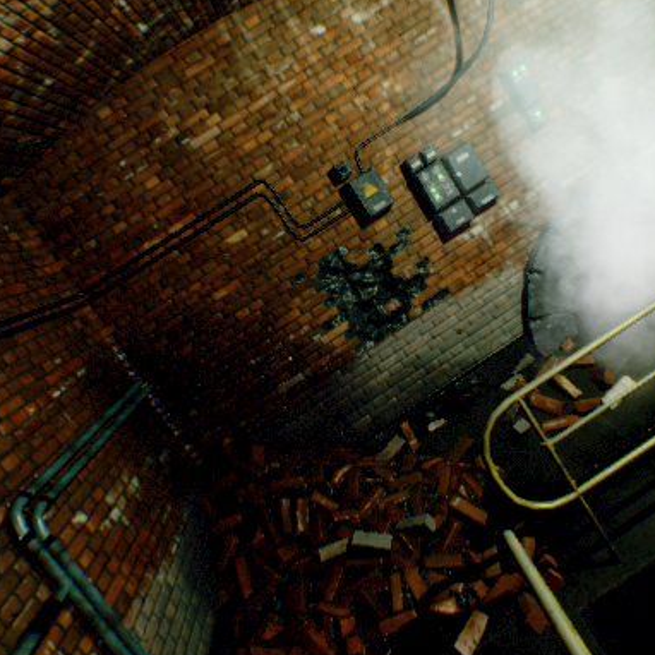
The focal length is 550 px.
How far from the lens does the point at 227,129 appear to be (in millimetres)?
4974

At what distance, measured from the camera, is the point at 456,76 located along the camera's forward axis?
4.49 metres

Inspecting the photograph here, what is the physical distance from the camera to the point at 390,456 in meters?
5.41

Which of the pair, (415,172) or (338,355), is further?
(338,355)

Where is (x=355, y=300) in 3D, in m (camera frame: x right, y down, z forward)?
(0.29, -0.29, 5.35)

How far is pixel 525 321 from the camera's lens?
5.33 metres

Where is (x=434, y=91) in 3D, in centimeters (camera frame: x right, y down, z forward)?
(103, -226, 493)

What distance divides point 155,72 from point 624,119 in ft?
14.8

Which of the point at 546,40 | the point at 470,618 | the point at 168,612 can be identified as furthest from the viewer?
the point at 546,40

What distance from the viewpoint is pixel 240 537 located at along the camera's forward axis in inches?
197

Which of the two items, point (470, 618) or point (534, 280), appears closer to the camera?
point (470, 618)

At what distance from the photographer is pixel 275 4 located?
474 centimetres

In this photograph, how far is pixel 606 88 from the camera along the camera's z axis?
4939mm

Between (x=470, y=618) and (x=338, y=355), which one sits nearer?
(x=470, y=618)

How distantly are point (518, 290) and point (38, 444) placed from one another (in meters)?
4.22

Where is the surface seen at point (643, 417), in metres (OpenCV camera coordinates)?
(2.52, 0.69, 4.27)

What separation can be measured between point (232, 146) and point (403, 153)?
63.3 inches

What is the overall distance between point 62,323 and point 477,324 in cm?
377

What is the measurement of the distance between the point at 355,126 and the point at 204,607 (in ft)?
13.6

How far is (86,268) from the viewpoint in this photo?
5.23m

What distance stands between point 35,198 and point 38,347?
5.16ft

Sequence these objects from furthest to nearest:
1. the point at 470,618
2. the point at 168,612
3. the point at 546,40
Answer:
the point at 546,40
the point at 168,612
the point at 470,618

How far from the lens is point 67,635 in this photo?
10.6 ft
